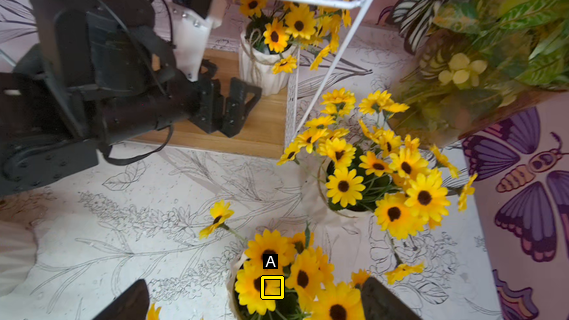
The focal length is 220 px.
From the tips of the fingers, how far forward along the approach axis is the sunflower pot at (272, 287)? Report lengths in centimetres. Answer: approximately 5.7 centimeters
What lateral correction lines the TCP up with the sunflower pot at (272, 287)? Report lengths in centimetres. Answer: right 1.3 centimeters
